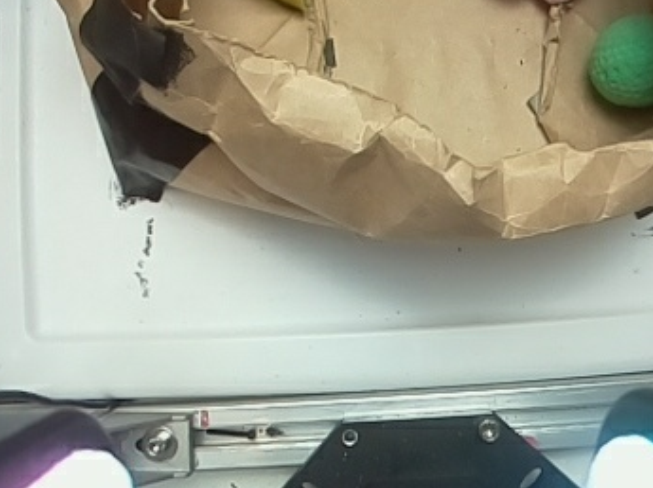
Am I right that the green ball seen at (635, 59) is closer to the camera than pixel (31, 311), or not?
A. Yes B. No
A
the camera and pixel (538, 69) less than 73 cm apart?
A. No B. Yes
B
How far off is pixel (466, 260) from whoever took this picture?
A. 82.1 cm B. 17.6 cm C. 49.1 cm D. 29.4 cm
D
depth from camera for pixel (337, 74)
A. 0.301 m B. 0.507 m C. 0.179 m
A
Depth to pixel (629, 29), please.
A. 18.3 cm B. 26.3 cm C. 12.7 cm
B
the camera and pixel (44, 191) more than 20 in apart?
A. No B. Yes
A
